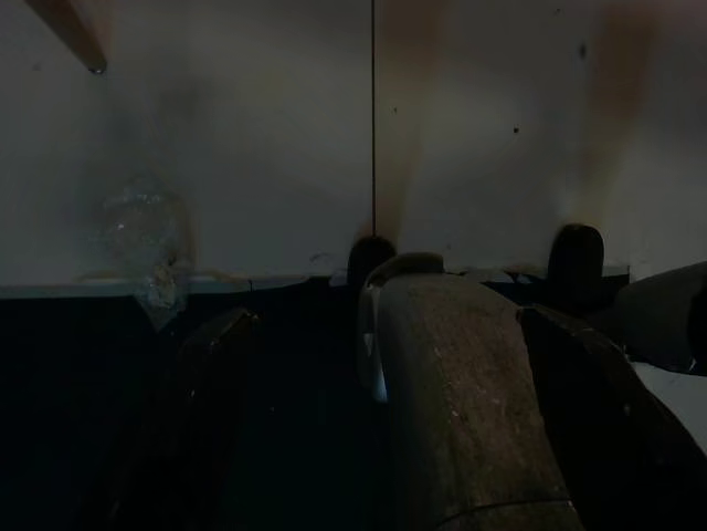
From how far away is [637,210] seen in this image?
2.119 ft

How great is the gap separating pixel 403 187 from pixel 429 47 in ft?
0.611

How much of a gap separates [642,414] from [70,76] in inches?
28.24

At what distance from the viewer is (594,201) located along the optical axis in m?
0.640

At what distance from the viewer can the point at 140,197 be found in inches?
23.65

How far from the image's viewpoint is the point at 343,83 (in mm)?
596

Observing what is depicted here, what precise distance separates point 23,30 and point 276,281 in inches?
18.06

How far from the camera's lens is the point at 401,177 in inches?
24.22

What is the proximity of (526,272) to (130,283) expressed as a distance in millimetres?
556

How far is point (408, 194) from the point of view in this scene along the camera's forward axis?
2.031ft

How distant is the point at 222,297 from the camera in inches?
24.57

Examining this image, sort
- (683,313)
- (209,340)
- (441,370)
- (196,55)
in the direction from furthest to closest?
(196,55), (683,313), (441,370), (209,340)

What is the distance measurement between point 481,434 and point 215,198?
21.73 inches

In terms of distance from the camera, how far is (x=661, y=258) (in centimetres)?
65.6

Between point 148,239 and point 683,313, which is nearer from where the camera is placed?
point 683,313

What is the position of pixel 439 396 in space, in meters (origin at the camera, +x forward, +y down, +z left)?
(0.134, 0.039, -0.024)

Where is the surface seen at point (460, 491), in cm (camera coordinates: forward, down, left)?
(10.9, 5.5, -2.5)

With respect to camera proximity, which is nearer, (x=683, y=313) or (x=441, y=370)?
(x=441, y=370)

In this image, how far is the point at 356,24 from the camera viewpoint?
589mm

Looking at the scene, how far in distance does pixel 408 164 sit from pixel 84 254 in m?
0.457

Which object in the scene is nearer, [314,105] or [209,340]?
[209,340]

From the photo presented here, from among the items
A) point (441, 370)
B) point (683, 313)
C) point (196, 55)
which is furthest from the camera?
point (196, 55)

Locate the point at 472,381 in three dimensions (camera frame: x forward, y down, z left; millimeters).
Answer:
(136, 35, -35)
